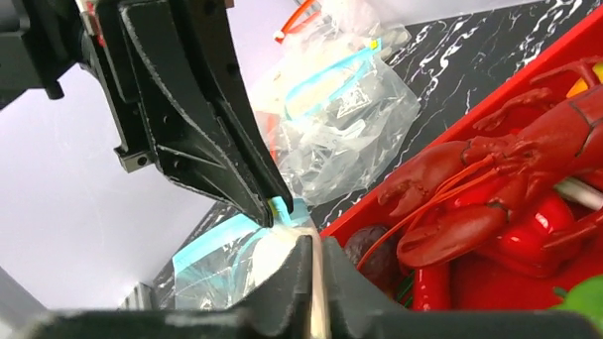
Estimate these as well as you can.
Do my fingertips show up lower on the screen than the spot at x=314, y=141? yes
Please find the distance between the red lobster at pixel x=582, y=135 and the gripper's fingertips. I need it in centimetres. 20.0 centimetres
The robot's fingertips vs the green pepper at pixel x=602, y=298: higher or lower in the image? higher
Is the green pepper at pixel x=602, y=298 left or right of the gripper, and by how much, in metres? 0.144 metres to the right
